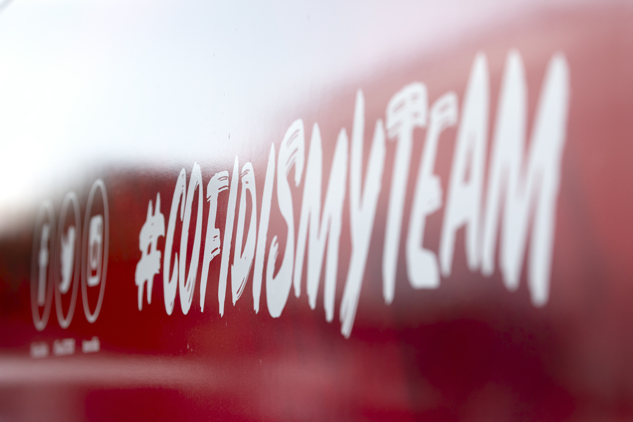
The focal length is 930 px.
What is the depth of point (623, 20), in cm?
49.4
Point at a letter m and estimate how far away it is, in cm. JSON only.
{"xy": [525, 176], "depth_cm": 51.6}
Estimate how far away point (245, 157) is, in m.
0.719
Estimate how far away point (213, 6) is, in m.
0.780
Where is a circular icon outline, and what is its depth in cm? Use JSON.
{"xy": [85, 251], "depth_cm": 98.6}
